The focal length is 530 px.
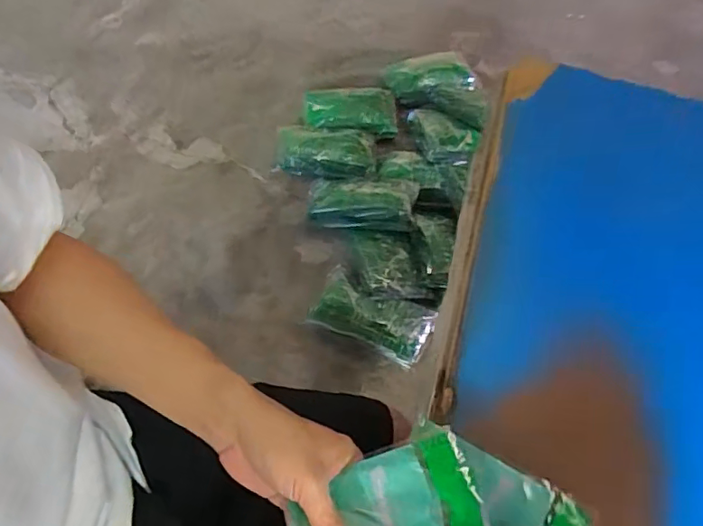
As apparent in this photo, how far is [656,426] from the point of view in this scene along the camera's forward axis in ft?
1.650

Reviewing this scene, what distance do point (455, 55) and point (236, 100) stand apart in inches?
25.59

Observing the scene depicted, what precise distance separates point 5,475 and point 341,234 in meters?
1.012

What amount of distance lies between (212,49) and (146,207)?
587mm

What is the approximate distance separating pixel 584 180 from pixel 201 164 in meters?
1.098

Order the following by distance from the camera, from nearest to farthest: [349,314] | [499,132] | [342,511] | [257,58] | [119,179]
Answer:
[342,511], [499,132], [349,314], [119,179], [257,58]

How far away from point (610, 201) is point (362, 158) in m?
0.891

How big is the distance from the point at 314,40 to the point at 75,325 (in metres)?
1.488

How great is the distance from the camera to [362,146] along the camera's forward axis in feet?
4.654

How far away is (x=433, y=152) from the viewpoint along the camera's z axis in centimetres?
134.6

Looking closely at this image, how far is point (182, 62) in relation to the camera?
1595 mm

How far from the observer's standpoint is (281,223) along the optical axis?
1.354 meters

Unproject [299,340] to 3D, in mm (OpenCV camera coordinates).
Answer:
(-120, 174, 1183)

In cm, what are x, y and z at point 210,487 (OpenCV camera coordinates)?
(-17.0, 26.9, 61.8)

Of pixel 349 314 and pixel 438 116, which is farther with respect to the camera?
pixel 438 116

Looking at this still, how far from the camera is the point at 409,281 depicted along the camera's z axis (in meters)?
1.220

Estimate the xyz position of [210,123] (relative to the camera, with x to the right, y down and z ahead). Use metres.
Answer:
(-0.412, -0.408, 1.523)

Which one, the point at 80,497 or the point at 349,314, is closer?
the point at 80,497

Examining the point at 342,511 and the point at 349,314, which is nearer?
the point at 342,511

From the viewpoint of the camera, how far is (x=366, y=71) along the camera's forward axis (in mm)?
1538

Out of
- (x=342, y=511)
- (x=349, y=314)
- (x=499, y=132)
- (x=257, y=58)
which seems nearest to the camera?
(x=342, y=511)

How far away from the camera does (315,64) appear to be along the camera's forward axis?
1.609 m

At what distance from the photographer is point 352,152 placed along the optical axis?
138.8 cm
